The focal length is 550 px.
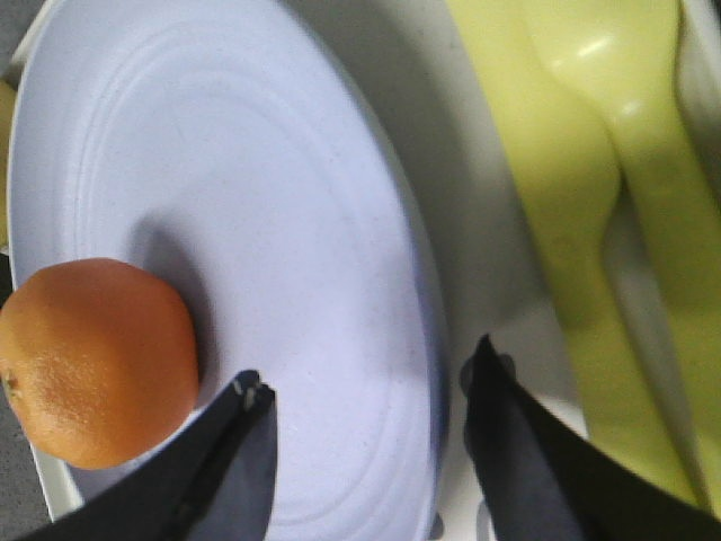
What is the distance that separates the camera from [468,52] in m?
0.13

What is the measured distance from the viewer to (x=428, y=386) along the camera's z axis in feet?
0.46

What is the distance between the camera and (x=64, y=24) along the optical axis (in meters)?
0.20

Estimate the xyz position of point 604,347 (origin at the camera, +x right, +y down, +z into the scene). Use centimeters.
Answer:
(5.2, 1.9, 11.8)

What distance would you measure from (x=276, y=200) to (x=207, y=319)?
6.1 centimetres

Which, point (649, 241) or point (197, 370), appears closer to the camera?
point (649, 241)

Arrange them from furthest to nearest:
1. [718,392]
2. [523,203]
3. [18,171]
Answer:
[18,171]
[523,203]
[718,392]

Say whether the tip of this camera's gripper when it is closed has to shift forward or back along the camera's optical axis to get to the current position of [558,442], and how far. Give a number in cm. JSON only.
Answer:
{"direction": "back", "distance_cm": 3.5}

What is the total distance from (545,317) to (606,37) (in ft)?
0.20

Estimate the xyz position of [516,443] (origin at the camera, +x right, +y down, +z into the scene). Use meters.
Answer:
(0.024, 0.028, 0.085)

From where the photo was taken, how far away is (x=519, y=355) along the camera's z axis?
0.437 feet

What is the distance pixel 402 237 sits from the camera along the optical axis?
14.5cm

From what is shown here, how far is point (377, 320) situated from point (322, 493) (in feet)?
0.21

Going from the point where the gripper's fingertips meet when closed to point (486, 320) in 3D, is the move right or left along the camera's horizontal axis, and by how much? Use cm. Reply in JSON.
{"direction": "right", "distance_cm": 2.9}

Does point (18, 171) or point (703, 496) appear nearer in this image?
point (703, 496)

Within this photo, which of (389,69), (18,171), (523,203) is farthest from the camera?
(18,171)

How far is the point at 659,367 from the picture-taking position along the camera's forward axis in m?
0.11

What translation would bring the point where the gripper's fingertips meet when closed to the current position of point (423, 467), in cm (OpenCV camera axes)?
(1.4, 2.3, 3.0)

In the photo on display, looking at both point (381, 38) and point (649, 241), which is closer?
point (649, 241)

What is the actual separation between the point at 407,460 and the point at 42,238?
0.641ft

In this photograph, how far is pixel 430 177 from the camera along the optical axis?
141 millimetres

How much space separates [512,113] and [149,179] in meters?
0.15

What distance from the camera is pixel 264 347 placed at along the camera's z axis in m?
0.19

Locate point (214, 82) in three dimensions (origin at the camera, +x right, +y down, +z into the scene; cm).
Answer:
(-4.7, -5.7, 18.2)

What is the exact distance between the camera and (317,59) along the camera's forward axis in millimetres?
151

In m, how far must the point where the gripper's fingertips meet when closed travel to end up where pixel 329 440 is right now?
0.06

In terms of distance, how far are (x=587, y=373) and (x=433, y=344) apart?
0.04m
